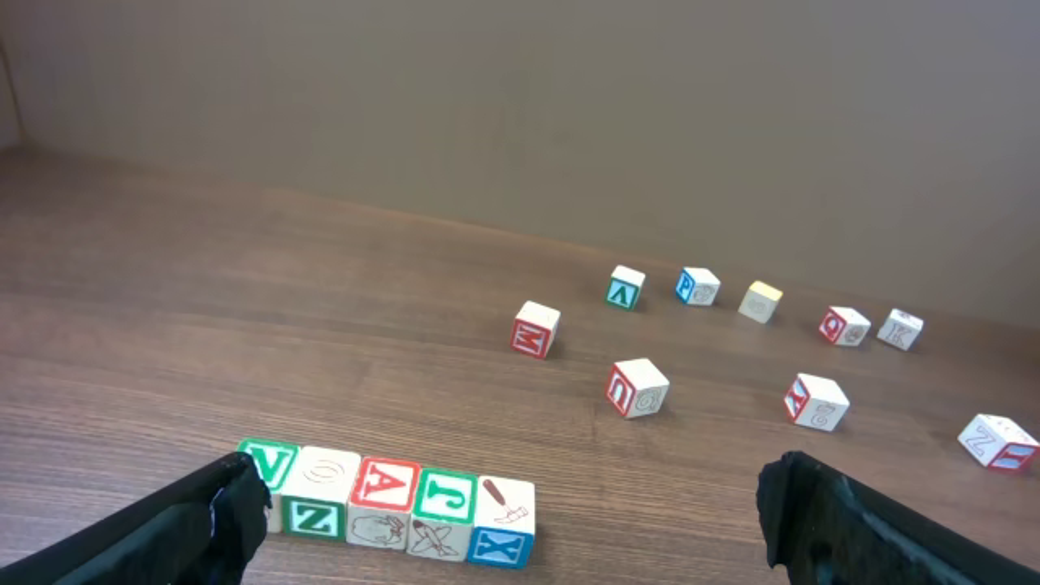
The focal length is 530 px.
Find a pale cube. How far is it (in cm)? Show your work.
Pixel: (814, 400)
Edges: (811, 426), (822, 377)
Size in pixels = √((822 - 811)² + (426 - 377)²) = 50 px
True size ≈ 3.9 cm
Distance = focal length · true size / size in pixels = 530 · 3.9 / 50 = 41.3 cm
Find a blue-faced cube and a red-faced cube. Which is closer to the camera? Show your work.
Blue-faced cube: at (699, 285), depth ≈ 53.5 cm
Red-faced cube: at (537, 324), depth ≈ 40.7 cm
Depths: 40.7 < 53.5
Answer: red-faced cube
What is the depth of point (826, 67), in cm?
52.5
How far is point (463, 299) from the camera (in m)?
0.471
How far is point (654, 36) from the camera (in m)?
0.516
